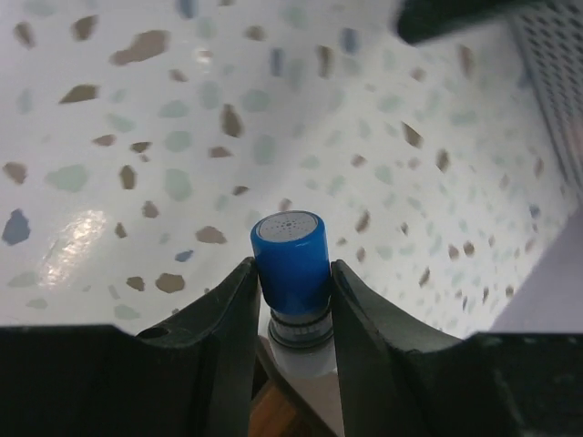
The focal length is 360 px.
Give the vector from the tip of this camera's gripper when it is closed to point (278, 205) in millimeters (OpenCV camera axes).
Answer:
(-13, -31, 104)

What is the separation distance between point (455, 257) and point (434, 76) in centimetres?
17.8

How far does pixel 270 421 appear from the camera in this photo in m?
0.26

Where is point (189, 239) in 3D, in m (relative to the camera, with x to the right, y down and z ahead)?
(-0.071, 0.010, 0.233)

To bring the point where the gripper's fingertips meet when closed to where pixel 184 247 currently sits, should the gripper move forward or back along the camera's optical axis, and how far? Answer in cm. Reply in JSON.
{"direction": "forward", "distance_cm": 8.4}

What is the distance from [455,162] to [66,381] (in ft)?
1.09

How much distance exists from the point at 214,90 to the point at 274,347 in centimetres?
14.9

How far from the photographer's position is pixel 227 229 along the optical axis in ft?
0.80

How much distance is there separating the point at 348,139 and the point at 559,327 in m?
0.38

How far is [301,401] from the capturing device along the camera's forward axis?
9.15 inches

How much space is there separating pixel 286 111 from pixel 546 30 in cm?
20.4

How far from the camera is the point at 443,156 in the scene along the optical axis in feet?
1.01

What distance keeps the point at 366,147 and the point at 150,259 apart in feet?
0.56

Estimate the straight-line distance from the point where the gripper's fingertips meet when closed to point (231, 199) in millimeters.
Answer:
103

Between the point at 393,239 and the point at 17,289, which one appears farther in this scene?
the point at 393,239

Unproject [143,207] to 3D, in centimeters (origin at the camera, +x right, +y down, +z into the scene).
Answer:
(-9.3, -1.0, 21.4)

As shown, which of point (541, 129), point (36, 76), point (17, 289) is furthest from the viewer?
point (541, 129)

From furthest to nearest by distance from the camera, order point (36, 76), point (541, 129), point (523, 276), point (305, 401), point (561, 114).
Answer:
point (523, 276), point (541, 129), point (561, 114), point (305, 401), point (36, 76)

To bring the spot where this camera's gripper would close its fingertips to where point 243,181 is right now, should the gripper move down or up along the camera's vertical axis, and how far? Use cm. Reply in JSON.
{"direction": "up", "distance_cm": 4.6}

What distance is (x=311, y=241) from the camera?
126mm

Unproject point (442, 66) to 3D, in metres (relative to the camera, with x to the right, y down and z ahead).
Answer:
(0.112, -0.122, 0.276)

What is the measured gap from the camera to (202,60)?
0.662 ft

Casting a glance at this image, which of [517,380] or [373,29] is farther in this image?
[373,29]

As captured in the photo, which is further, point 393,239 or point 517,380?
point 393,239

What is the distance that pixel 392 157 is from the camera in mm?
283

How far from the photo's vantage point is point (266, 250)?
0.416 feet

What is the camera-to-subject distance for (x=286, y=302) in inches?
5.22
